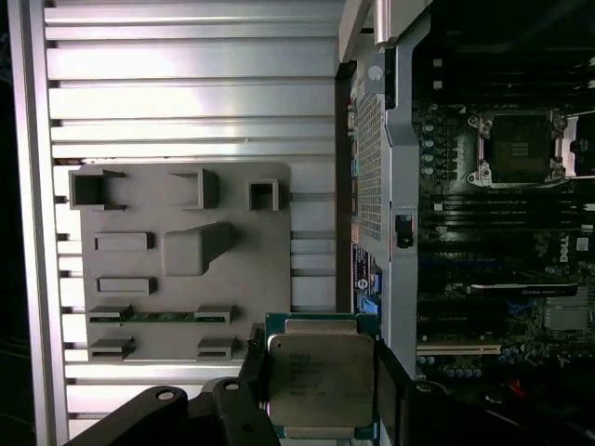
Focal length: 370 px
Q: What depth would a depth sensor at the camera report for the cpu @ [321, 375]? (Unit: m)
A: 0.145 meters
Q: What depth would a depth sensor at the camera report for the spot at [186, 367]? (Unit: m)
A: 0.393 meters
Q: What depth would a depth sensor at the camera report for the spot at [537, 59]? (Unit: m)
A: 0.349 meters
Q: What depth would a depth sensor at the camera report for the spot at [248, 274]? (Unit: m)
A: 0.382 meters
Q: What depth would a depth sensor at the camera report for the spot at [112, 272]? (Unit: m)
A: 0.379 meters
Q: What depth would a depth sensor at the camera report for the spot at [214, 206]? (Unit: m)
A: 0.373 meters
